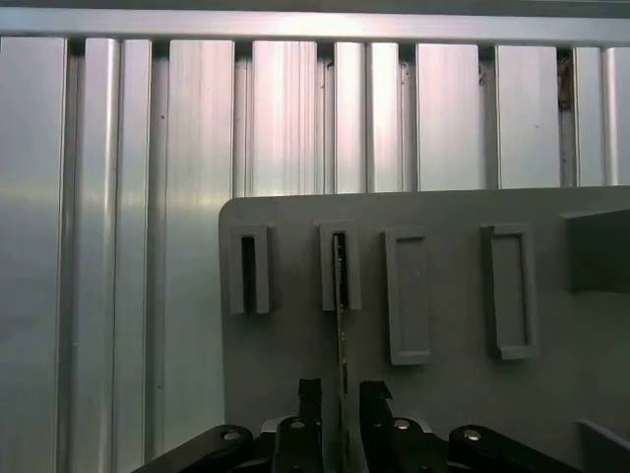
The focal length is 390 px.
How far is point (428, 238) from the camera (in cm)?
17.6
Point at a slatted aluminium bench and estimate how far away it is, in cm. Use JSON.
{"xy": [119, 197], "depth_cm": 18.3}
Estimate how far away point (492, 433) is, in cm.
10.7
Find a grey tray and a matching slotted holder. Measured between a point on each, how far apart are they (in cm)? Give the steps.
Grey tray: pixel (286, 374), depth ≈ 17.4 cm
Matching slotted holder: pixel (248, 275), depth ≈ 15.9 cm
Gap across the image ≈ 4.8 cm
Depth gap = 17.4 − 15.9 = 1.5 cm
Total distance = √(gap across the image² + depth gap²) = √(4.8² + 1.5²) = 5.0 cm
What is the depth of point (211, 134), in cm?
18.6
